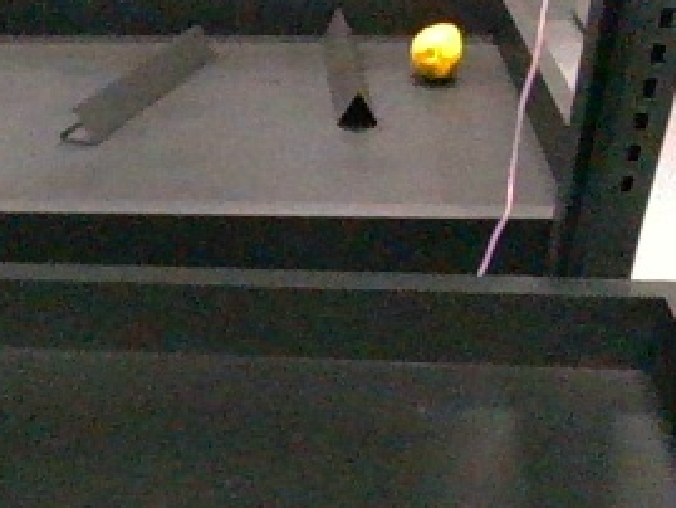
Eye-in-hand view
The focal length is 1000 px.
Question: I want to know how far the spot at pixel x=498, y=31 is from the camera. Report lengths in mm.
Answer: 1480 mm

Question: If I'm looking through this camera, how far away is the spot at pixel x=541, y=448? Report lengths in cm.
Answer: 73.9 cm

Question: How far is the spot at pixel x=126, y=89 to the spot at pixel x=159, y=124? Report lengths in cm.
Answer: 10.0 cm

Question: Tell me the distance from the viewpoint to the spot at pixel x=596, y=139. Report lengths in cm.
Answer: 78.5 cm

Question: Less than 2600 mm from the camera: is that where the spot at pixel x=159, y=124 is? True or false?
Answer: true

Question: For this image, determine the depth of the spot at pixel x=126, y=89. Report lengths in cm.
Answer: 128.0 cm

